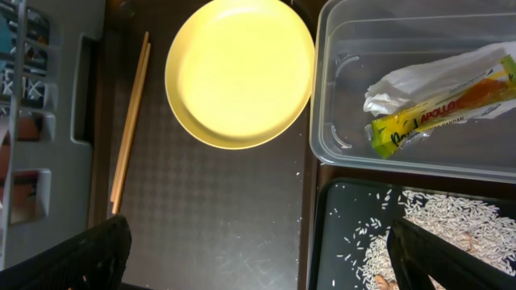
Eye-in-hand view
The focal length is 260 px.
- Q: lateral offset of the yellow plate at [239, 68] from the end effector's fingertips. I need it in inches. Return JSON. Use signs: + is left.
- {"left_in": 0.9}
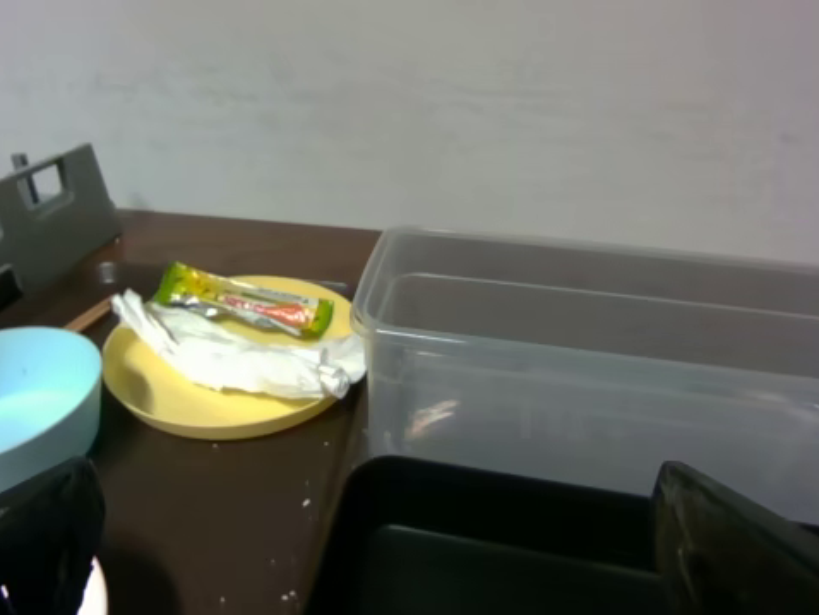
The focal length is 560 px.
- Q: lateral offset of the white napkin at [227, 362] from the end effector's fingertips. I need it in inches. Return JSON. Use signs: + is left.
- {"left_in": 3.7}
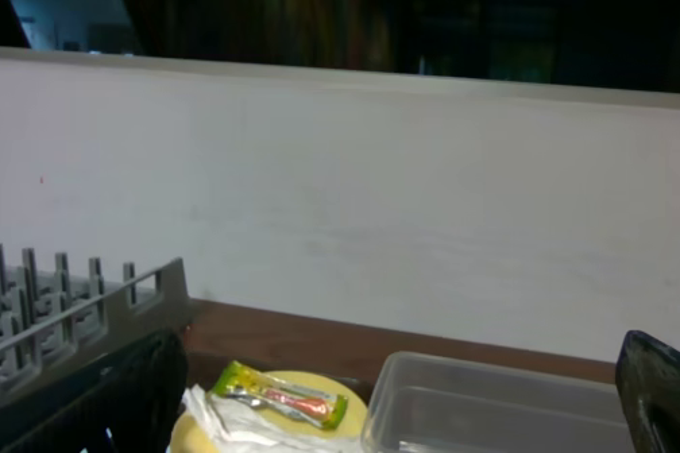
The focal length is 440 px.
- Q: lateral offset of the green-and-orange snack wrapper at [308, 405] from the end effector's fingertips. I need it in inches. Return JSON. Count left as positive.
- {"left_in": 3.7}
